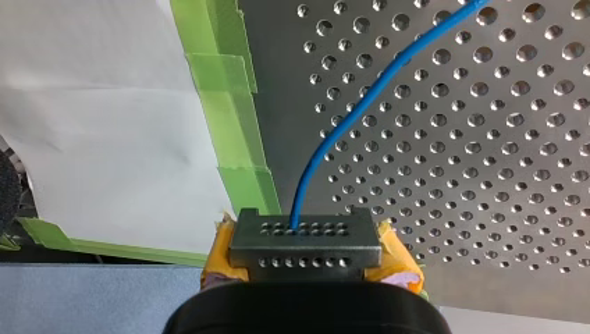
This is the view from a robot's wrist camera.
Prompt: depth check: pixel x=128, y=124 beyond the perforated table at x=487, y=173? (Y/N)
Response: Y

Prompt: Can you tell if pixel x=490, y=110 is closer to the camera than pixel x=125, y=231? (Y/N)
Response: Y

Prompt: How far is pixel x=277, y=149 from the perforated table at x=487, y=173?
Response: about 141 mm

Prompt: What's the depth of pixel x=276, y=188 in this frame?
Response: about 331 mm

